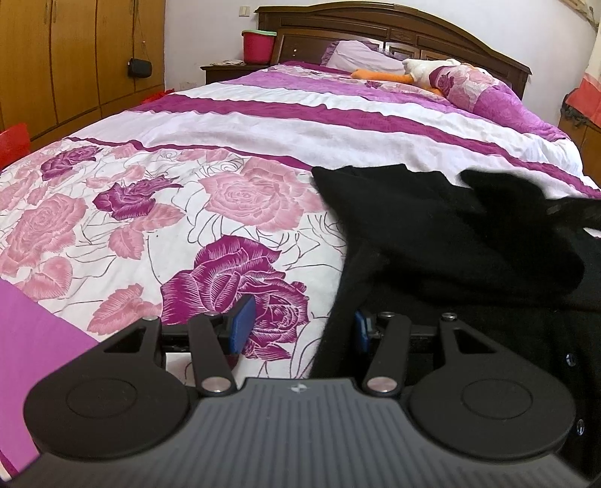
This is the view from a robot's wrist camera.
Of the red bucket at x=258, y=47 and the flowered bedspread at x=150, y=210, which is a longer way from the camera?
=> the red bucket
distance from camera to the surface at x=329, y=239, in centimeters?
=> 22.2 centimeters
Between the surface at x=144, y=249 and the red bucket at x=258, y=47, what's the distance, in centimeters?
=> 198.6 centimeters
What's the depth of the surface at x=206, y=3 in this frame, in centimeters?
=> 163.8 centimeters
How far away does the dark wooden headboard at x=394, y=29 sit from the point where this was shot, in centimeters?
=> 152.4 centimeters
